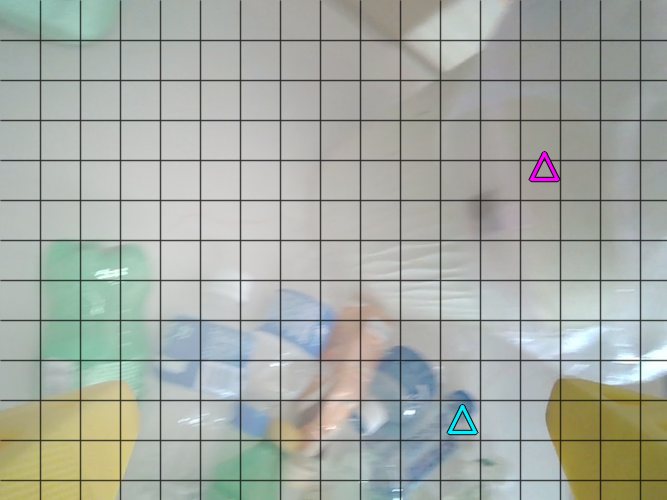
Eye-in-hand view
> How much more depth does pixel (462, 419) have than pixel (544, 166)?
By about 253 millimetres.
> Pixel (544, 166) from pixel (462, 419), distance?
approx 345 millimetres
